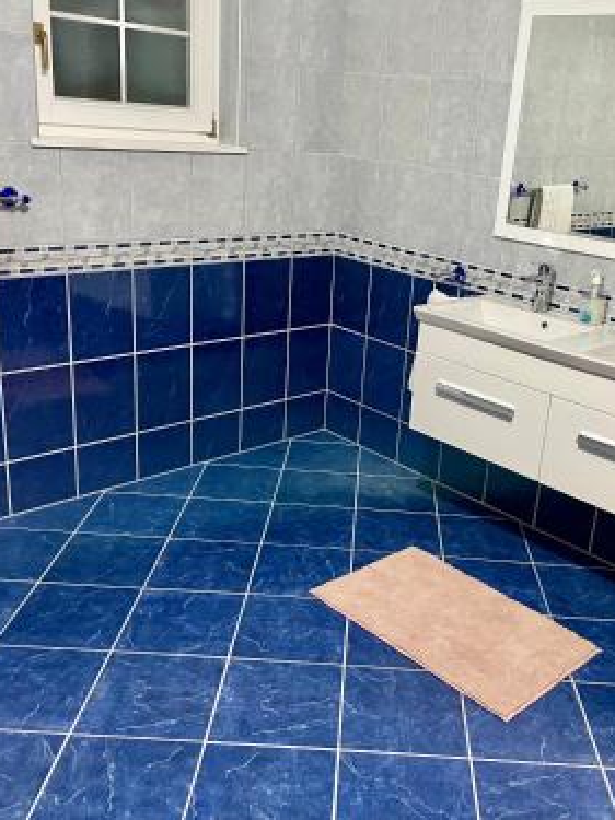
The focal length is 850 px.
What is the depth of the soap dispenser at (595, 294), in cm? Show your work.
Edges: (599, 270), (595, 324)
True size ~ 17.1 cm
Size in pixels = sqrt((599 - 595)**2 + (324 - 270)**2) = 54 px
Depth = focal length * true size / size in pixels = 850 * 17.1 / 54 = 269.2 cm
